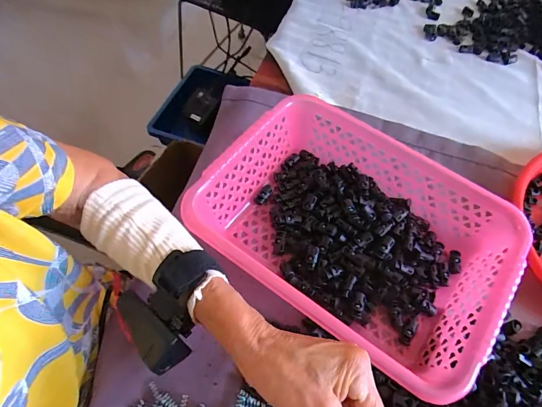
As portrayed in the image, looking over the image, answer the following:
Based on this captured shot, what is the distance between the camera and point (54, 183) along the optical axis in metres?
0.266

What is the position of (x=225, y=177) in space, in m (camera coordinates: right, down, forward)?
(-0.049, -0.028, 0.383)

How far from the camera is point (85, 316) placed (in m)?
0.346

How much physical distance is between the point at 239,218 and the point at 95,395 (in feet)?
0.734

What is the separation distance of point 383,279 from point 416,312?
50mm

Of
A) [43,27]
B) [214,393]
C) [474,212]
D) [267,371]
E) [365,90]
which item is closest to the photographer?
[267,371]

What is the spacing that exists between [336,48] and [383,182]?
0.945 ft

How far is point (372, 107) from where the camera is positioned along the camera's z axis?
520 millimetres

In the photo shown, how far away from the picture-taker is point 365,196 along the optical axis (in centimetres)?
40.5

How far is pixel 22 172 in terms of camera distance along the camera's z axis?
0.804ft

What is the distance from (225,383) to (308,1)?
0.639m

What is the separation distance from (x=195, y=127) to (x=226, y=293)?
0.665 meters

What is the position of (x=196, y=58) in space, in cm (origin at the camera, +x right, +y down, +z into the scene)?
(-22.7, -45.0, 111.7)

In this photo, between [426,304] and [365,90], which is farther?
[365,90]

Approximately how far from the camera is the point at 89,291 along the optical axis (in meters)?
0.350

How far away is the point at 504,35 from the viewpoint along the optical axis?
582 mm

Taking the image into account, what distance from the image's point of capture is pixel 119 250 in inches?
11.58

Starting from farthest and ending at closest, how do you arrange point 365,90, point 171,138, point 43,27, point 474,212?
point 43,27 > point 171,138 > point 365,90 > point 474,212

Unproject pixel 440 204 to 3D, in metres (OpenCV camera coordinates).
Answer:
(0.197, 0.001, 0.388)

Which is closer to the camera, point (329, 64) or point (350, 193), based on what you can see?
point (350, 193)

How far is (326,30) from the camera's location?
1.996 ft

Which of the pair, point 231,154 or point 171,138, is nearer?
point 231,154

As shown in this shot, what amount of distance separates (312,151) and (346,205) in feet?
0.344
